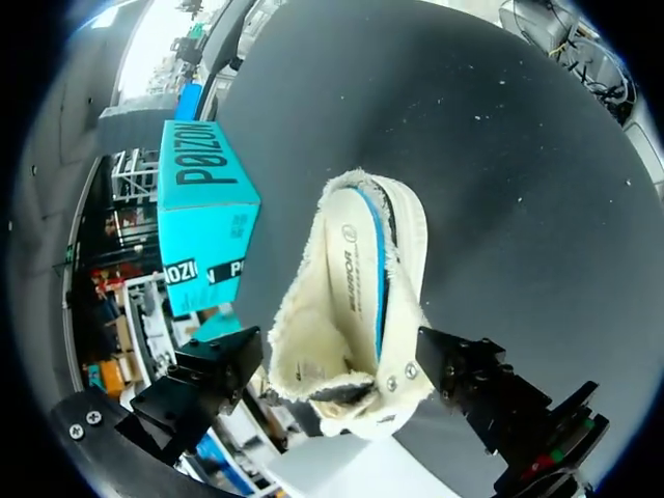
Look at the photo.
How much farther than the spot at (x=243, y=356) is the spot at (x=205, y=115) from the camera, in centimetres?
=> 80.7
Are the camera and the spot at (x=321, y=433) separated by more than 10 cm? (Y/N)
=> Y
Which has the larger distance to the camera, the spot at (x=223, y=220) or the spot at (x=251, y=261)?
=> spot at (x=251, y=261)
Let me know the depth of the spot at (x=170, y=276). (in centimetres)
=> 28.3
What distance separates the spot at (x=445, y=280) from the camera, in centimetres?
=> 15.4
Give me the direct distance from the spot at (x=251, y=261) to the spot at (x=445, y=280). (in centimetres)
=> 32.0
